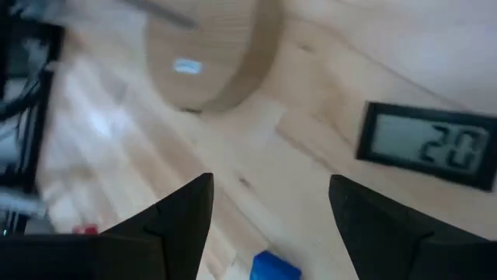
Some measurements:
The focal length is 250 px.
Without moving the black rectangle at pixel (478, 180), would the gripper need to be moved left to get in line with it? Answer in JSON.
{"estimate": false}
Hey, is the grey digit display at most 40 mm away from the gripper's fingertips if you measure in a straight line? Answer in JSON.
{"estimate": false}
